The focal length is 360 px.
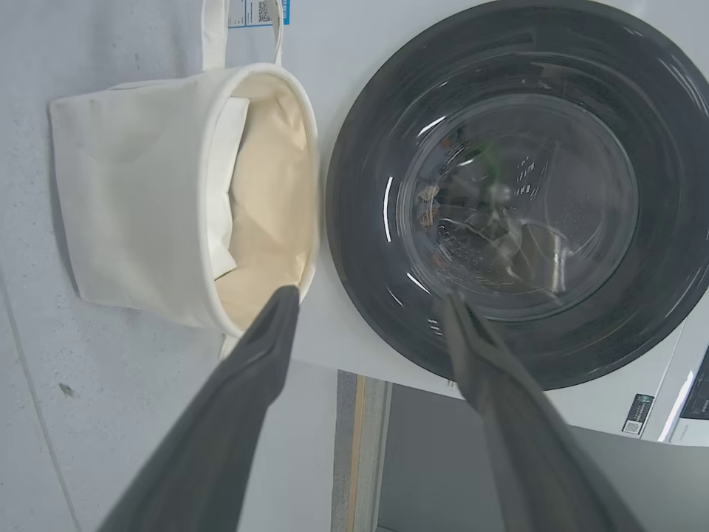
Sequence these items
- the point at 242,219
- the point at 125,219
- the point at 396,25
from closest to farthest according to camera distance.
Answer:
the point at 125,219 < the point at 396,25 < the point at 242,219

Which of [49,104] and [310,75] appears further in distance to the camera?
[310,75]

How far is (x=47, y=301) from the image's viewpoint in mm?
428

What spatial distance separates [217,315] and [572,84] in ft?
1.593

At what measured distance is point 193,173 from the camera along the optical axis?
13.00 inches

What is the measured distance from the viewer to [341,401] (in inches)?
54.92

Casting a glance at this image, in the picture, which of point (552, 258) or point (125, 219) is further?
point (552, 258)

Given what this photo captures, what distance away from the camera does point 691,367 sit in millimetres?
430

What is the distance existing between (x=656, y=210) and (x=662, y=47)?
0.575 feet

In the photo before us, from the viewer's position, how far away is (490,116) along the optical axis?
1.579 ft

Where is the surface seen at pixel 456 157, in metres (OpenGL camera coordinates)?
(0.149, 0.158, -0.523)

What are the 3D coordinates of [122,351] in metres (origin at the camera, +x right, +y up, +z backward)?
(-0.328, -0.122, -0.528)

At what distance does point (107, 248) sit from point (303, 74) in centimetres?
34.9

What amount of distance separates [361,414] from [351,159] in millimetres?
1245

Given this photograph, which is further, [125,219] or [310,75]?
[310,75]

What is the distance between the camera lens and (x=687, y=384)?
437 millimetres

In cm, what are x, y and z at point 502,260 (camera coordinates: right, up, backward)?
(22.0, 0.8, -51.8)

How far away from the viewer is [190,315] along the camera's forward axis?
391mm

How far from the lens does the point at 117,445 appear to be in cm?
53.3

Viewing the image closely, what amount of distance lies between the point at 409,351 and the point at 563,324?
0.218 metres

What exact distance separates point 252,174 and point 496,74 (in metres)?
0.366

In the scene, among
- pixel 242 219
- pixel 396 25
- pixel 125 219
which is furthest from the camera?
pixel 242 219

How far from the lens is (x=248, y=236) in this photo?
1.965 ft
